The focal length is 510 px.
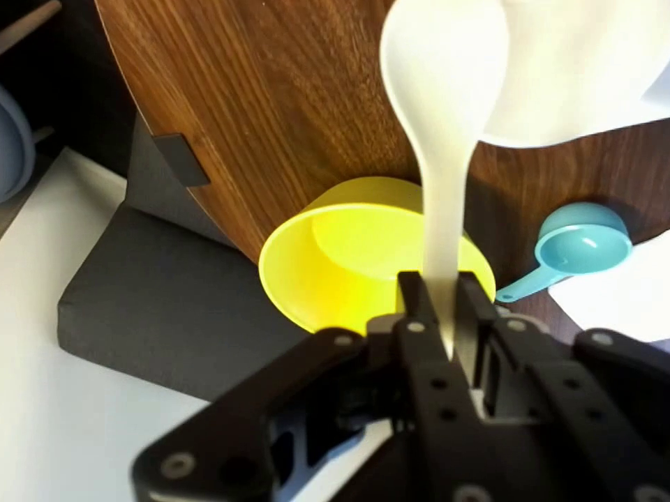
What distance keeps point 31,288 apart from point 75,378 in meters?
0.320

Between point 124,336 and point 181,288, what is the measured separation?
0.192m

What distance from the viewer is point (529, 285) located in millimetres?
427

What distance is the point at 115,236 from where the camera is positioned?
1.479 meters

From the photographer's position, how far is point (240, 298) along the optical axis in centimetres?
148.7

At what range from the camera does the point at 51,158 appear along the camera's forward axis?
6.021 ft

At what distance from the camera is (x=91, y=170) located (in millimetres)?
1872

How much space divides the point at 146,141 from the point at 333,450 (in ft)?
4.468

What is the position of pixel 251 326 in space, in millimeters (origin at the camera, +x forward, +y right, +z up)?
(1451, -236, -214)

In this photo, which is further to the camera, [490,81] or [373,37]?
[373,37]

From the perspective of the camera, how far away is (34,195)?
1.725m

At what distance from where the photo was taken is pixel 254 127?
1.231 ft

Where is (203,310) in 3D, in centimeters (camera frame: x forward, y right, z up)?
(143.2, -36.6, -16.7)

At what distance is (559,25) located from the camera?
7.63 inches

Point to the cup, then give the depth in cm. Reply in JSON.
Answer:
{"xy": [586, 244], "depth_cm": 36.9}

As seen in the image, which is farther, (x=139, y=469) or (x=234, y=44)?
(x=234, y=44)

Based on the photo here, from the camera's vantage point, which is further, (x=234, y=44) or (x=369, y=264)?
(x=369, y=264)

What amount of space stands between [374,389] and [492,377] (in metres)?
0.031
